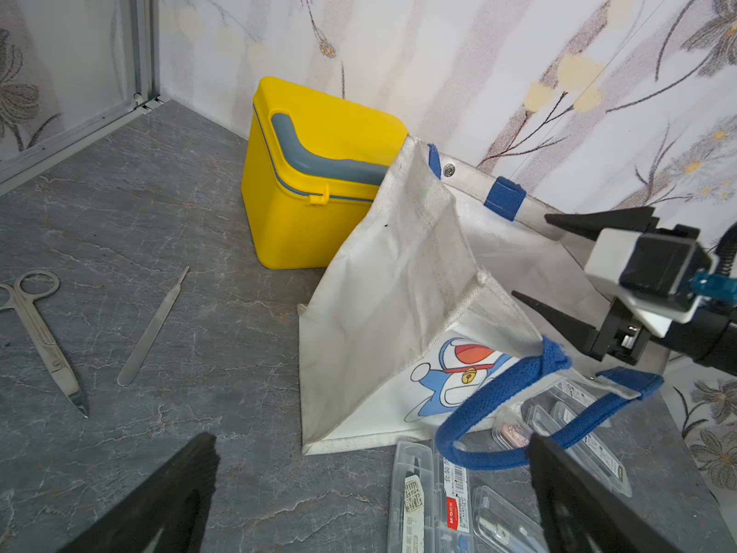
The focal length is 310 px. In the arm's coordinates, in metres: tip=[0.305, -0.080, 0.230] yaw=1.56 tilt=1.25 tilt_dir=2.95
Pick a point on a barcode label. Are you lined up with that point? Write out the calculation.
Barcode label: at (461, 494)
Spot straight below the gripper: (235, 521)
Gap right in the picture ~ 0.210 m
Gap up in the picture ~ 0.029 m
Picture right, in the arm's axes = (cos(yaw), sin(yaw)) = (cos(1.56), sin(1.56)) = (0.011, 1.000)
Picture up, in the arm's axes = (-sin(yaw), cos(yaw)) = (-1.000, 0.011)
Move = gap right * picture right + gap up * picture up = 0.210 * (0.011, 1.000) + 0.029 * (-1.000, 0.011) = (-0.027, 0.210) m
Goal = tip + move = (0.305, -0.080) + (-0.027, 0.210) = (0.278, 0.130) m
Length of the move = sqrt((-0.027)**2 + 0.210**2) = 0.212 m
Lined up (within 0.02 m)? 0.212 >= 0.02, so no
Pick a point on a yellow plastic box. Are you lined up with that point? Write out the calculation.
Yellow plastic box: at (323, 144)
Spot straight below the gripper: (235, 521)
Gap right in the picture ~ -0.022 m (measured in the arm's xy plane; from this camera angle, the point appears right of the landing spot)
Gap up in the picture ~ 0.268 m
Picture right, in the arm's axes = (cos(yaw), sin(yaw)) = (cos(1.56), sin(1.56)) = (0.011, 1.000)
Picture up, in the arm's axes = (-sin(yaw), cos(yaw)) = (-1.000, 0.011)
Move = gap right * picture right + gap up * picture up = -0.022 * (0.011, 1.000) + 0.268 * (-1.000, 0.011) = (-0.268, -0.019) m
Goal = tip + move = (0.305, -0.080) + (-0.268, -0.019) = (0.037, -0.099) m
Length of the move = sqrt((-0.268)**2 + (-0.019)**2) = 0.269 m
Lined up (within 0.02 m)? 0.269 >= 0.02, so no
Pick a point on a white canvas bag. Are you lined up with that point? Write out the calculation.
White canvas bag: at (415, 327)
Spot straight below the gripper: (235, 521)
Gap right in the picture ~ 0.051 m
Gap up in the picture ~ 0.079 m
Picture right, in the arm's axes = (cos(yaw), sin(yaw)) = (cos(1.56), sin(1.56)) = (0.011, 1.000)
Picture up, in the arm's axes = (-sin(yaw), cos(yaw)) = (-1.000, 0.011)
Move = gap right * picture right + gap up * picture up = 0.051 * (0.011, 1.000) + 0.079 * (-1.000, 0.011) = (-0.078, 0.052) m
Goal = tip + move = (0.305, -0.080) + (-0.078, 0.052) = (0.227, -0.028) m
Length of the move = sqrt((-0.078)**2 + 0.052**2) = 0.094 m
Lined up (within 0.02 m)? 0.094 >= 0.02, so no
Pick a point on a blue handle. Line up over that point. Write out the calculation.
Blue handle: at (531, 367)
Spot straight below the gripper: (235, 521)
Gap right in the picture ~ 0.110 m
Gap up in the picture ~ 0.055 m
Picture right, in the arm's axes = (cos(yaw), sin(yaw)) = (cos(1.56), sin(1.56)) = (0.011, 1.000)
Picture up, in the arm's axes = (-sin(yaw), cos(yaw)) = (-1.000, 0.011)
Move = gap right * picture right + gap up * picture up = 0.110 * (0.011, 1.000) + 0.055 * (-1.000, 0.011) = (-0.054, 0.111) m
Goal = tip + move = (0.305, -0.080) + (-0.054, 0.111) = (0.251, 0.031) m
Length of the move = sqrt((-0.054)**2 + 0.111**2) = 0.123 m
Lined up to begin with (within 0.02 m)? 0.123 >= 0.02, so no
